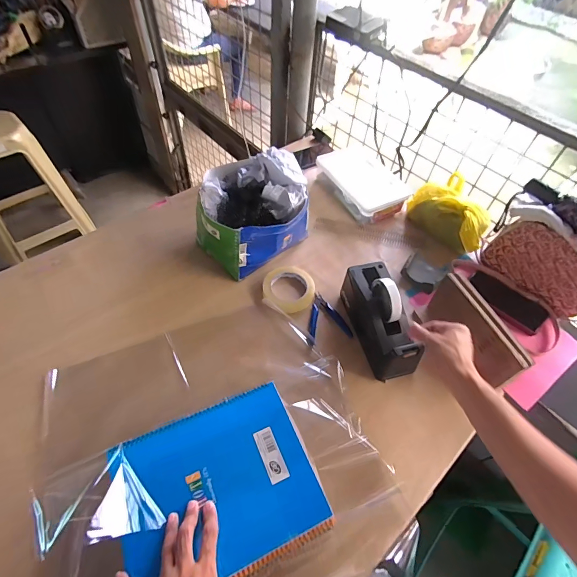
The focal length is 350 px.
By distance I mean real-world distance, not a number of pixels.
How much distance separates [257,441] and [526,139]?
795mm

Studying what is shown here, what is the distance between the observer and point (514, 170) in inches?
30.61

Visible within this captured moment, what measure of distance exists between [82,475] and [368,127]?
3.453 ft

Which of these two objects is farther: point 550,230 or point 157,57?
point 157,57

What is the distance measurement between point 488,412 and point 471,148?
2.146 feet

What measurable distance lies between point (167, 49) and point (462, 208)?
1.70 m

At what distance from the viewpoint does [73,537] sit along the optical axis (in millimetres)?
452

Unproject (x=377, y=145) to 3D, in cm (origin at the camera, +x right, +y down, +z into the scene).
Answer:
(25.8, -41.4, 100.7)

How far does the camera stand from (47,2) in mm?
1800

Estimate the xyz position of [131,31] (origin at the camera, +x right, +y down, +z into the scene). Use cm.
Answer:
(-83.2, -135.8, 183.5)

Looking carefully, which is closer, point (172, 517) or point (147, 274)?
point (172, 517)

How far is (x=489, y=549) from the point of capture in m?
1.41

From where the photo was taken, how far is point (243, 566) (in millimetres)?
417

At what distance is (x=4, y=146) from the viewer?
63.96 inches

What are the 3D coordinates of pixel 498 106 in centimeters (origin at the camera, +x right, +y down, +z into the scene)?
(43.2, -37.3, 71.3)

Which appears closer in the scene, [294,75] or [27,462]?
[27,462]

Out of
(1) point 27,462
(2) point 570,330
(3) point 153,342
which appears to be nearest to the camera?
(1) point 27,462

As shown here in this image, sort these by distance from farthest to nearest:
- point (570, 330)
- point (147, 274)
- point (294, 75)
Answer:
point (294, 75), point (570, 330), point (147, 274)

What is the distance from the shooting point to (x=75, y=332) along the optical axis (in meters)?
0.66

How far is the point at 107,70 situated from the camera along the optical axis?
2085 mm

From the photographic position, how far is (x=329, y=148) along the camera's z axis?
115.4 cm

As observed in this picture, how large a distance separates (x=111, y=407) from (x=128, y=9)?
202.7 centimetres

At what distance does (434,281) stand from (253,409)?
47.1cm
